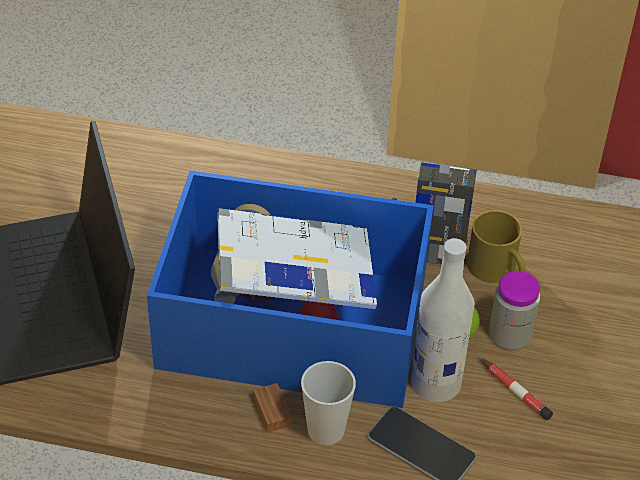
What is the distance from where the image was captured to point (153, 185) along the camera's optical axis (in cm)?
240.5

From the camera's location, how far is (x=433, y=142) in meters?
3.742

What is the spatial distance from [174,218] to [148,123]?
5.897 feet

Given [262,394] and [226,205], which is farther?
[226,205]

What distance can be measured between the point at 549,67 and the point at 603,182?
43.4cm

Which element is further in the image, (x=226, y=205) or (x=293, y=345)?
(x=226, y=205)

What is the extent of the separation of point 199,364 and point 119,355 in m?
0.126

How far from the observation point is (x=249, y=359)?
2.081 m

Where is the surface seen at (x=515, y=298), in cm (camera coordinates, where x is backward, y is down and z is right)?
(-210.0, 8.7, 29.0)

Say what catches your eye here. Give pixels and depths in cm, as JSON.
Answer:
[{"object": "bottle", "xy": [443, 329], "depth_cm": 198.7}, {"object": "block", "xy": [272, 407], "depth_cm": 207.1}]

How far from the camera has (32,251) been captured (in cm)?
227.9

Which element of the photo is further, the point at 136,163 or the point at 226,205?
the point at 136,163

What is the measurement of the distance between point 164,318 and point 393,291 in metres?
0.401

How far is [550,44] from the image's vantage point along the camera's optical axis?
343.2 centimetres

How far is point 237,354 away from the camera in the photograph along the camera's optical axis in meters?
2.077

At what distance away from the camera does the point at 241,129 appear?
3869 millimetres

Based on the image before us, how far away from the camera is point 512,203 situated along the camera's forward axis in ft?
7.868

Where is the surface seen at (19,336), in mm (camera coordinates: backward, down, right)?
(-2160, 147, -458)
